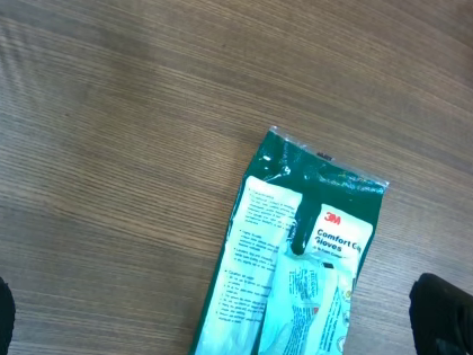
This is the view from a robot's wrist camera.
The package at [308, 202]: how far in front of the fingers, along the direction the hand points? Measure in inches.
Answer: 7.9 in
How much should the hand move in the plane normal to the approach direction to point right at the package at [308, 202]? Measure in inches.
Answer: right 2.9 in and down 3.7 in
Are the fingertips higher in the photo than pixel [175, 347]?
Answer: yes
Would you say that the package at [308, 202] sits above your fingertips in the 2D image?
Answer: yes
